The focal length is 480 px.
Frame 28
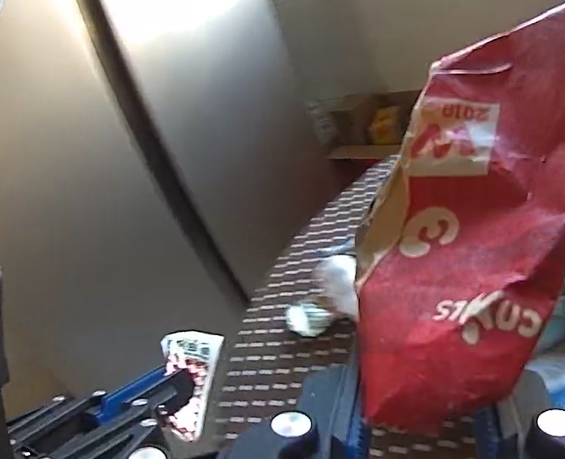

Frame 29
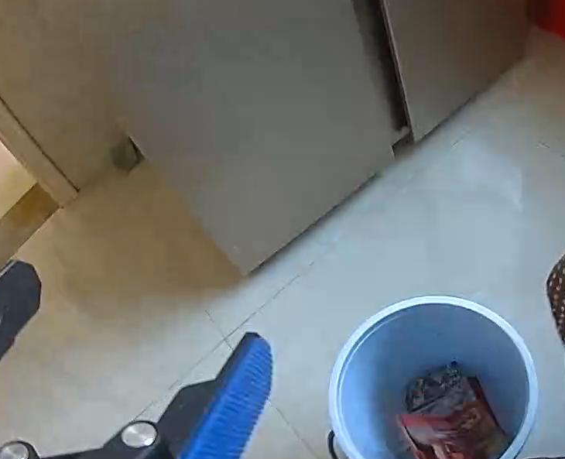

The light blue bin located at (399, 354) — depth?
65.2 centimeters
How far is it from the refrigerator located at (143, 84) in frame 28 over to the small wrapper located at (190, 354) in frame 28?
75.2 centimeters
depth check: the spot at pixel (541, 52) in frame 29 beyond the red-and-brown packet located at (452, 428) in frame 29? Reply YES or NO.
YES
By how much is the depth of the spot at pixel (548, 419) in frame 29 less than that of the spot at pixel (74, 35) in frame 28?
13.8 centimeters
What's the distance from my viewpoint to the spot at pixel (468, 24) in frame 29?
88.8 centimeters
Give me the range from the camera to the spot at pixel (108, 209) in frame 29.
133.6 centimeters
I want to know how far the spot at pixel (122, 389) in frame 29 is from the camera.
98.4 centimeters
